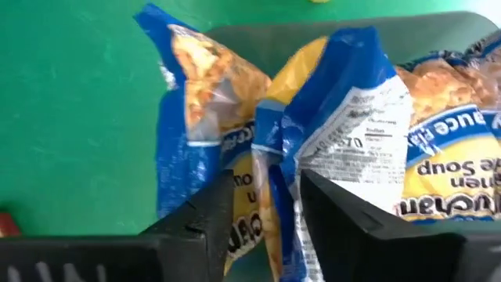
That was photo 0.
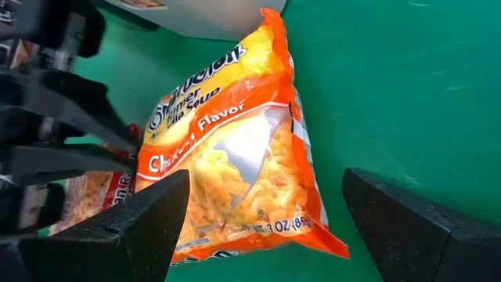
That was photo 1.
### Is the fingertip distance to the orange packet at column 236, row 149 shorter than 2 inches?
Yes.

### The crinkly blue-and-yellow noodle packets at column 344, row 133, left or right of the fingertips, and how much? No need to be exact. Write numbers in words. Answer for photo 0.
Right by one inch.

